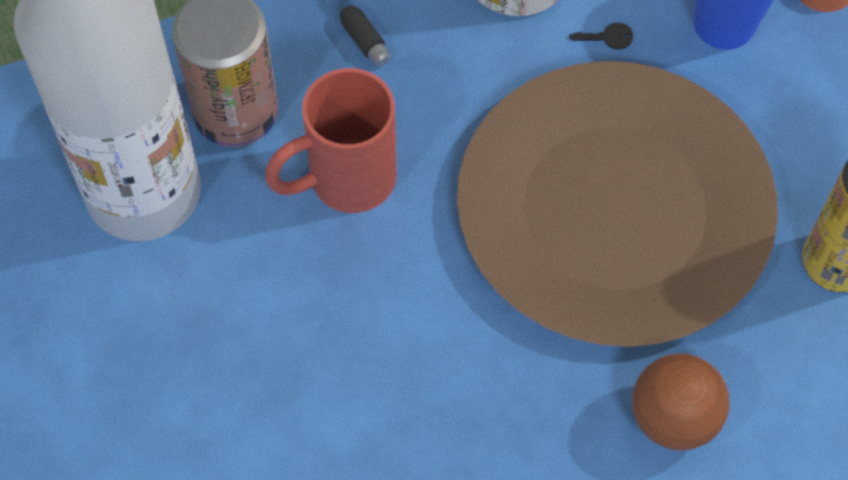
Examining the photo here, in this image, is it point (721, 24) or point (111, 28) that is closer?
point (111, 28)

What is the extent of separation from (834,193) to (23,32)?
21.44 inches

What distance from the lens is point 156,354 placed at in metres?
1.149

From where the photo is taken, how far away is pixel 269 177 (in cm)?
114.1

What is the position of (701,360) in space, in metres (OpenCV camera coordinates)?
(0.190, 0.082, 1.090)

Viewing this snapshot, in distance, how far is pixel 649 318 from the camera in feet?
3.767

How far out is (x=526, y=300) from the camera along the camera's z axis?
1150mm

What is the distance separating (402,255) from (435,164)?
0.081 m

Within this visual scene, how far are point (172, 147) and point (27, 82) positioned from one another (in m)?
0.205

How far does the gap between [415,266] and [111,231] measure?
22.7 centimetres

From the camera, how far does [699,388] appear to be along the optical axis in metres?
1.069

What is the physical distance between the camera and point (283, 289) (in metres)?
1.172

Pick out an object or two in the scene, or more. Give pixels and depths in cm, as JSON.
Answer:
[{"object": "mug", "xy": [346, 121], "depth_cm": 119.9}, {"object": "plug", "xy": [364, 35], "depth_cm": 124.5}]

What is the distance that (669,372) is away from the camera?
42.40 inches

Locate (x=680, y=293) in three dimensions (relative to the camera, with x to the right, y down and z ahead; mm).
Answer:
(186, 39, 1161)

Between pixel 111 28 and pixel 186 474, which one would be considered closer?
pixel 111 28

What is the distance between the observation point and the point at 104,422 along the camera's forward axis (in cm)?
112.7

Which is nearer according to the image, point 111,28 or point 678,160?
point 111,28
